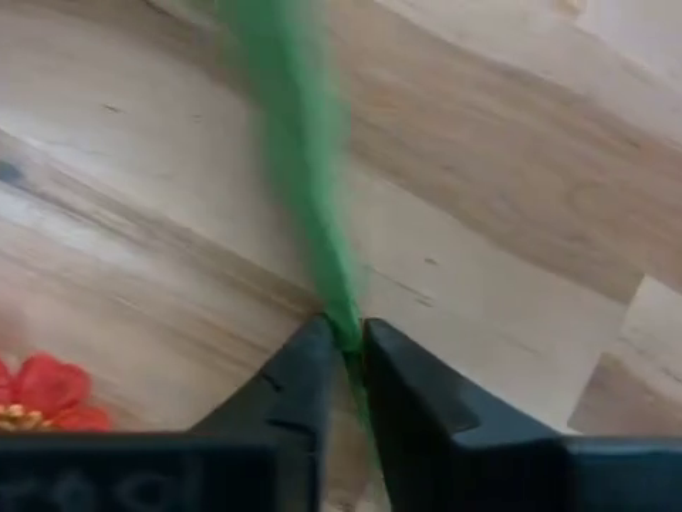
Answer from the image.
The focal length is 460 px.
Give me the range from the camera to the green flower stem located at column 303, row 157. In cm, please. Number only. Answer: 10.2
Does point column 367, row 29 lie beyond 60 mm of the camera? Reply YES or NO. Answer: YES.
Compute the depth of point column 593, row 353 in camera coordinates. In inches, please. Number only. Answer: 4.7
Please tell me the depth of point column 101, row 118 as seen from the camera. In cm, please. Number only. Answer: 9.4
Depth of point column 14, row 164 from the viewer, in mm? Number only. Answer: 91
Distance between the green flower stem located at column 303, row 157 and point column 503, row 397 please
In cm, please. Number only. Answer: 7.5
